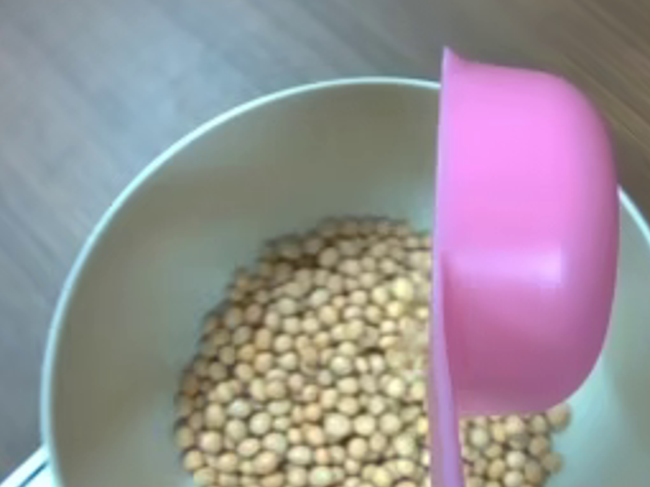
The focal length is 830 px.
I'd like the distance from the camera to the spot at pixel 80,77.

15.1 in

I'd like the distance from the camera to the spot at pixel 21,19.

15.7 in

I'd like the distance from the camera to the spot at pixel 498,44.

14.5 in

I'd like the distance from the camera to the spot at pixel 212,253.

10.6 in

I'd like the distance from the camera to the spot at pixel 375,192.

10.9 in

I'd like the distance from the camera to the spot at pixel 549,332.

4.4 in

